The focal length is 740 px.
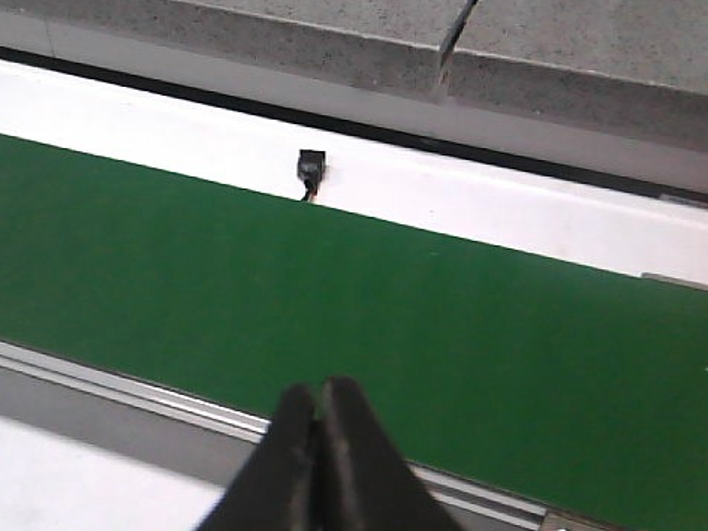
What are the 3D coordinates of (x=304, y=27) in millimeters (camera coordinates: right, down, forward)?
(-37, -178, 545)

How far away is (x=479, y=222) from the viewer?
53.5 cm

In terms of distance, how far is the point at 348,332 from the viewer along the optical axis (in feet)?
1.20

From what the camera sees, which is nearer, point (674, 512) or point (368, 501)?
point (368, 501)

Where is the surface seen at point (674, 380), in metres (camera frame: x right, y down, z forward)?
(0.148, 0.053, 0.354)

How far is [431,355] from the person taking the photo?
14.06 inches

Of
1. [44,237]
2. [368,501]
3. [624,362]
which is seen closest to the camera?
[368,501]

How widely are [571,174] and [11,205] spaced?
39.9 centimetres

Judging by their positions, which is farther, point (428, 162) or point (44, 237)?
point (428, 162)

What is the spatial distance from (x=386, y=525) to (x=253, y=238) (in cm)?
34.3

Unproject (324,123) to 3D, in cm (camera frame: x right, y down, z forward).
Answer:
(-2.6, -12.1, 62.4)

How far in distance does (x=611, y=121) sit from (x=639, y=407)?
0.825 ft

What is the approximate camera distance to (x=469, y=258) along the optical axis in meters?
0.41

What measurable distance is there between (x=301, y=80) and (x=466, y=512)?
38.3 centimetres

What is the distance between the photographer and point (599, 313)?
38.2cm

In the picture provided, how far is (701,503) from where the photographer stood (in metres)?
0.31

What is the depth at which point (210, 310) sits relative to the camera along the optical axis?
1.216ft

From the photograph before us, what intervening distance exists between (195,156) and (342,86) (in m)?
0.13

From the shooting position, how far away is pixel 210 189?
17.35 inches

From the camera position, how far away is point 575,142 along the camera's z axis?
1.825ft

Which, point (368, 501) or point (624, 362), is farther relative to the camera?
point (624, 362)

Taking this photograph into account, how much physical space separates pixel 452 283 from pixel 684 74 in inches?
9.75

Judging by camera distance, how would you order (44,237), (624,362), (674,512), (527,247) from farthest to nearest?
(527,247)
(44,237)
(624,362)
(674,512)
